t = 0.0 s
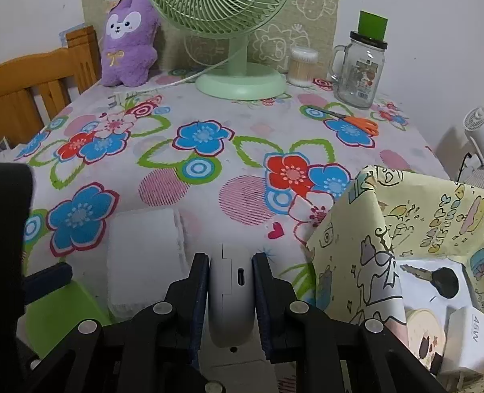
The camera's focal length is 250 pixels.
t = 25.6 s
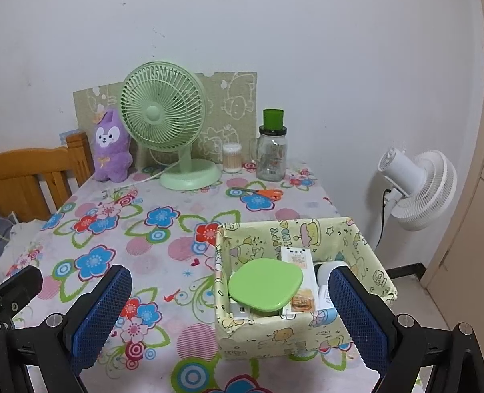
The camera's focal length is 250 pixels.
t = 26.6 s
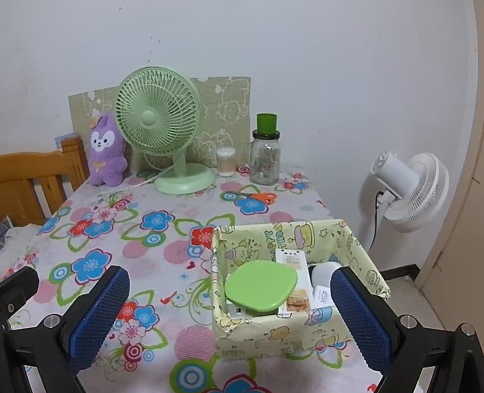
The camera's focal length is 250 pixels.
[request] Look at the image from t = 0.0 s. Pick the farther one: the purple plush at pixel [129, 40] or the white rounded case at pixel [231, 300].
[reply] purple plush
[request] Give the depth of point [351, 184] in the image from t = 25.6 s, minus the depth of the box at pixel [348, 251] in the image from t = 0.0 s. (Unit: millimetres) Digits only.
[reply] 722
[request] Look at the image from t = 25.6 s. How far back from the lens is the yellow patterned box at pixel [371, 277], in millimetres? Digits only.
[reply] 262
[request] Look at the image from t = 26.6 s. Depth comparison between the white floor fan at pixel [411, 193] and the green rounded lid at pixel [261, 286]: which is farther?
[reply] white floor fan
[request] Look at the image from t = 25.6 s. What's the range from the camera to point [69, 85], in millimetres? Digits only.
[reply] 605
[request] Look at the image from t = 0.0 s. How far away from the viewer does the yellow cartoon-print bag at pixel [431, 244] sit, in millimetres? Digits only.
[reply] 155
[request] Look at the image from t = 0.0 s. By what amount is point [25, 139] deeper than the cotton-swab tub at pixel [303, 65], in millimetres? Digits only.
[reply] 190
